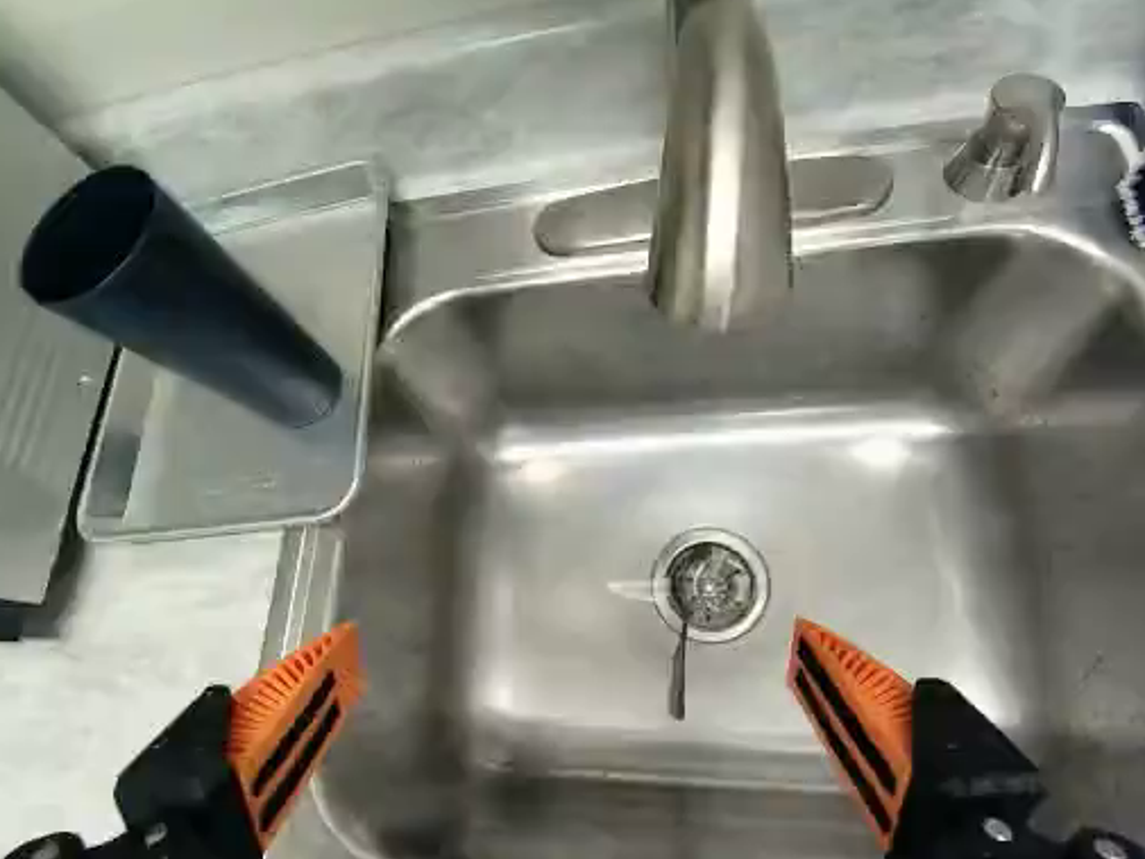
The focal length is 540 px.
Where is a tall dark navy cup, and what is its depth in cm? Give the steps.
Pixel: (205, 318)
Opposite edges: (159, 365), (221, 249)
Size in pixels = sqrt((221 - 159)**2 + (365 - 249)**2) = 132 px
Real size ~ 7.5 cm
Distance = focal length * real size / size in pixels = 540 * 7.5 / 132 = 30.7 cm
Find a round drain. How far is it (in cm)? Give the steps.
Pixel: (708, 585)
Opposite edges: (651, 585), (767, 585)
Size in pixels = 767 - 651 = 116 px
Real size ~ 10.7 cm
Distance = focal length * real size / size in pixels = 540 * 10.7 / 116 = 49.8 cm
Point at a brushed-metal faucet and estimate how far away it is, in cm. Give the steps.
Pixel: (724, 196)
Opposite edges: (665, 137), (783, 137)
Size in pixels = 783 - 665 = 118 px
Real size ~ 3.8 cm
Distance = focal length * real size / size in pixels = 540 * 3.8 / 118 = 17.4 cm
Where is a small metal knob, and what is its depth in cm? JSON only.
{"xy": [1014, 146], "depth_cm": 33.7}
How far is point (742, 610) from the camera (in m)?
0.503
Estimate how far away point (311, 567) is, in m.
0.386
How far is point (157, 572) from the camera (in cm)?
40.7
